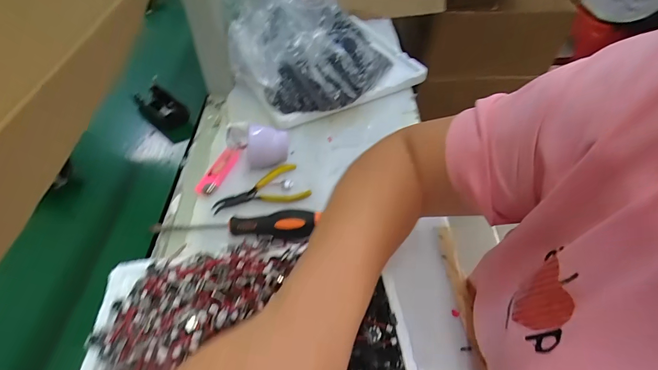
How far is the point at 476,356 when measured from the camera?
31.8 cm

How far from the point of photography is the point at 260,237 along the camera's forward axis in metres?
0.392

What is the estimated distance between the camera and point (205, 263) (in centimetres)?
33.0

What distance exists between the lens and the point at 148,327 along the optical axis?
277mm

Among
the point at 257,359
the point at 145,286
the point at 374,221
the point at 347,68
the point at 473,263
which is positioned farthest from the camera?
the point at 347,68

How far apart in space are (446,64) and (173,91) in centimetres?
81.2

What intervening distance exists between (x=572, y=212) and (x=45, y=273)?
64.2 centimetres

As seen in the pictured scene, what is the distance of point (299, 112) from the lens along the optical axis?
51.3cm

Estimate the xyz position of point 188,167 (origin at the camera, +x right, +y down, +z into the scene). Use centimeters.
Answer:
(-19.0, -2.4, 47.4)

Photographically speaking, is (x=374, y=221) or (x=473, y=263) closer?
(x=374, y=221)

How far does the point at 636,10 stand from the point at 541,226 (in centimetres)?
185.3

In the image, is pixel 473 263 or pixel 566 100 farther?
pixel 473 263

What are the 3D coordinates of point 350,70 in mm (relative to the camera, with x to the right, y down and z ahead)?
(32, -171, 522)

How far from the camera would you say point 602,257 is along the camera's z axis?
0.645 feet

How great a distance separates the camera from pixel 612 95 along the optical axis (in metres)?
0.206

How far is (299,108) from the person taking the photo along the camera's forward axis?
519 millimetres

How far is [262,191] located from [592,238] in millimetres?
328

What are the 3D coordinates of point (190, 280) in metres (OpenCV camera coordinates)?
(-0.117, 0.081, 0.296)

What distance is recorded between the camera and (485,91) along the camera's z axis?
3.829 ft

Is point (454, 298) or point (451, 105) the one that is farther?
point (451, 105)

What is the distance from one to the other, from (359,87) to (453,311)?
0.330 meters

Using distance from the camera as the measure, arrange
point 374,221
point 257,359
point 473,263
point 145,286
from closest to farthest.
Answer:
point 257,359 → point 374,221 → point 145,286 → point 473,263

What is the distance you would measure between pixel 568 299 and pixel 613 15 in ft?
6.016
